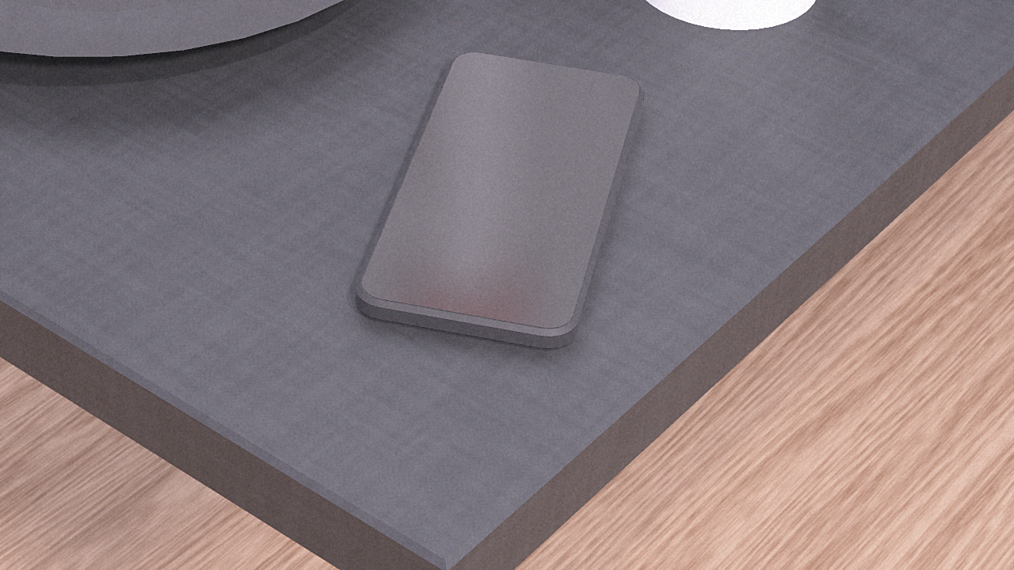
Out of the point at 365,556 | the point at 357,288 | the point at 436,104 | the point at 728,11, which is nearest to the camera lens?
the point at 365,556

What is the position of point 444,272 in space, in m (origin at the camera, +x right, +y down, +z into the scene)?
(-0.020, -0.004, 0.713)

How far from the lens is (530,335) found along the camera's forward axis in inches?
27.35

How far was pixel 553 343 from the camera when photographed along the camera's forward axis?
0.696 m

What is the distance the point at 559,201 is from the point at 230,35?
13.8cm

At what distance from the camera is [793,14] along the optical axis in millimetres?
854

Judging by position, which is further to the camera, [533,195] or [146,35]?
[146,35]

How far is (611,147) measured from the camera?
770 millimetres

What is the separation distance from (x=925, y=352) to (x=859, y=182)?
1000 millimetres

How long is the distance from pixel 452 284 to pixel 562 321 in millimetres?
38

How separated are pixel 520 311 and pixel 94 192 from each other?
0.156 meters

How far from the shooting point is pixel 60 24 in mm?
808

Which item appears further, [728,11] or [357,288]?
[728,11]

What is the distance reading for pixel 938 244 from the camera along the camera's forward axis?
1.859 meters

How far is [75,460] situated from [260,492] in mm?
974

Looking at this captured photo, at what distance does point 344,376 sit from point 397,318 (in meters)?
0.029

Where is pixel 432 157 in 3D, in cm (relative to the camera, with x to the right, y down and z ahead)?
(-2.5, -4.3, 76.0)

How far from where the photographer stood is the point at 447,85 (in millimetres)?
794

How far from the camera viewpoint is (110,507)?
157.5 cm

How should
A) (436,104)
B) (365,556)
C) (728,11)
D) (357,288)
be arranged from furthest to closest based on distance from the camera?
(728,11) > (436,104) > (357,288) > (365,556)

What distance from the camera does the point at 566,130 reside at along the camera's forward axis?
2.549 feet

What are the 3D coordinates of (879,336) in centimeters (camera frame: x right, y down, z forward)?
(29.4, 4.1, 176.3)
